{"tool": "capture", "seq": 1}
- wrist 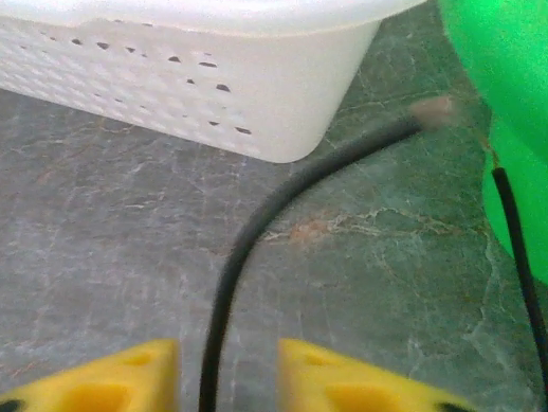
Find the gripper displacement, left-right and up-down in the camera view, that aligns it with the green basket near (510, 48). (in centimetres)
4.2 cm right, 6.6 cm up
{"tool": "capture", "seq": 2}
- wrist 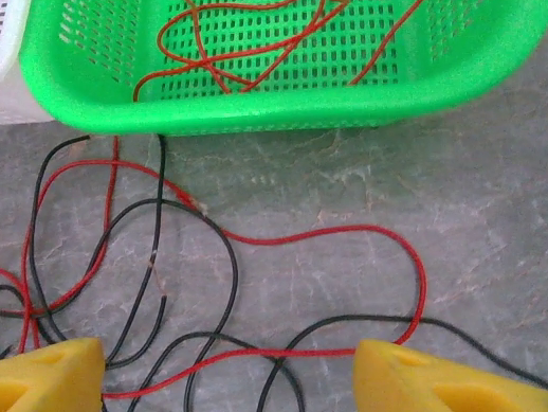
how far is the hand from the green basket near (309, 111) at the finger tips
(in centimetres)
12.3 cm
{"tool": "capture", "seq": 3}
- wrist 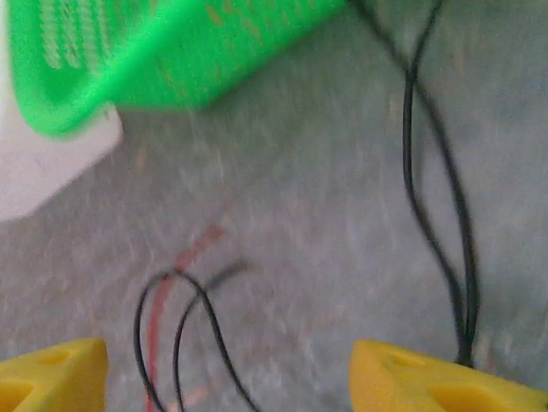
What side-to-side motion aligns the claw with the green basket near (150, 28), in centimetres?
2.8 cm left
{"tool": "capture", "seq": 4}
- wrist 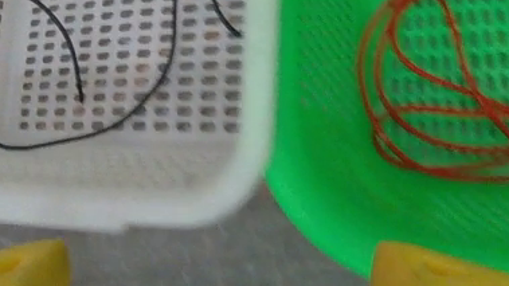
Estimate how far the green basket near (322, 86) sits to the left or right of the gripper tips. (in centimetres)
4.7 cm right
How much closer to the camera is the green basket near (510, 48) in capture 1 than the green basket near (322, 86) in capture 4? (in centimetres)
18.1 cm
